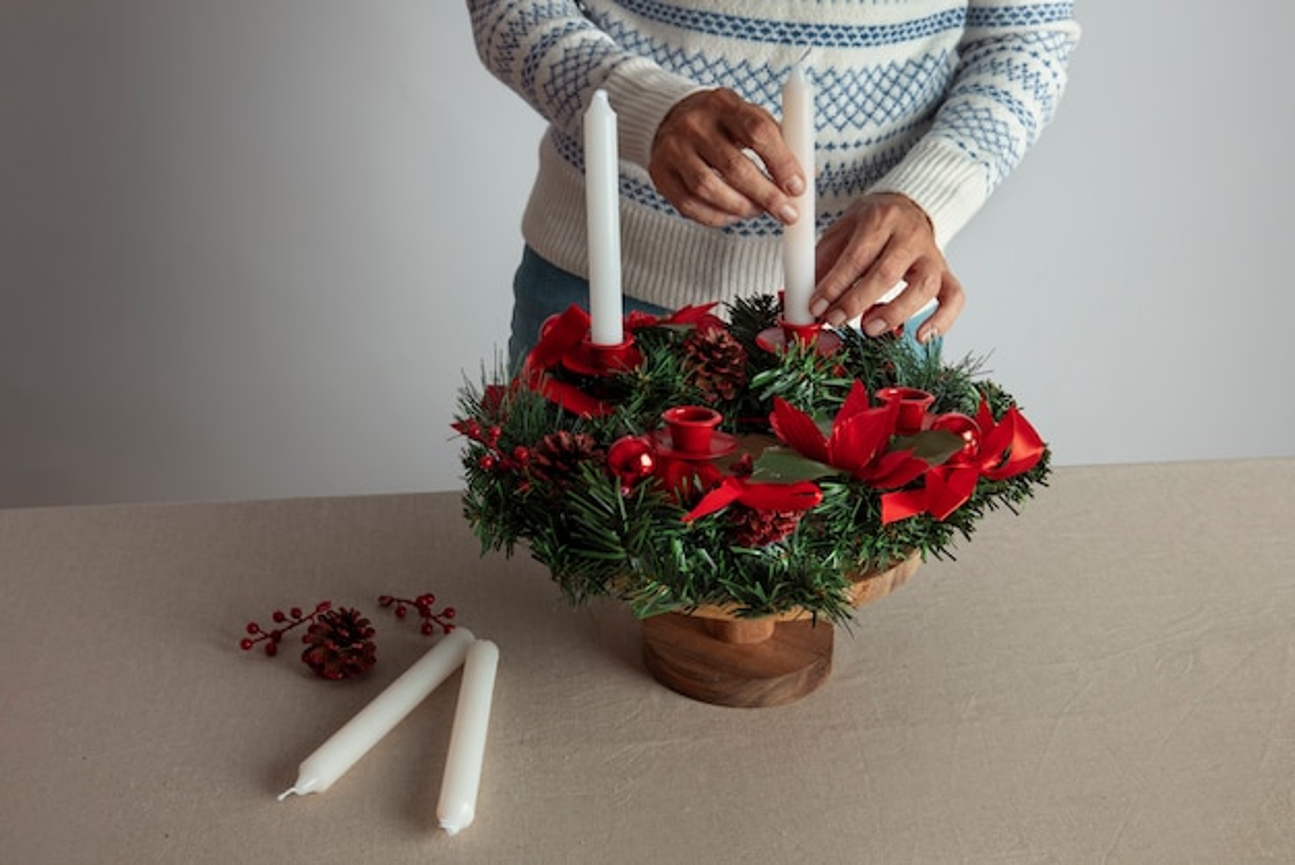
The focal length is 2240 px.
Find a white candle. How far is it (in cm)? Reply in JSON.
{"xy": [803, 201], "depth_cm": 149.1}
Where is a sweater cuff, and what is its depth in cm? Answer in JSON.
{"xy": [940, 185], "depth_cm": 174.1}
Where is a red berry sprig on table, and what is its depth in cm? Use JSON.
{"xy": [280, 628], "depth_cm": 160.3}
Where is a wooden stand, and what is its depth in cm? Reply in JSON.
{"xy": [751, 648], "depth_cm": 153.0}
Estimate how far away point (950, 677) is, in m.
1.54
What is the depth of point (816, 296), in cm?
154.0
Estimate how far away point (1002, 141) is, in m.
1.83
